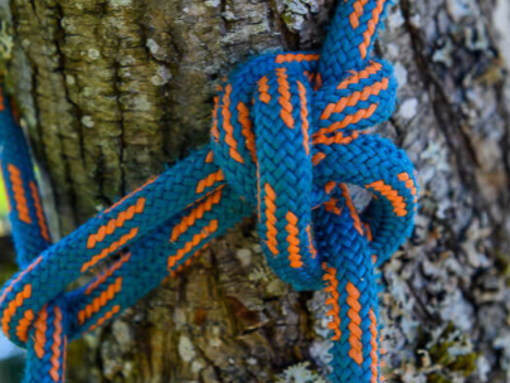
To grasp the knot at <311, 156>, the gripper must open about 2.0 inches.
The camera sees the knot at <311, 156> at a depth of 7.8 inches.
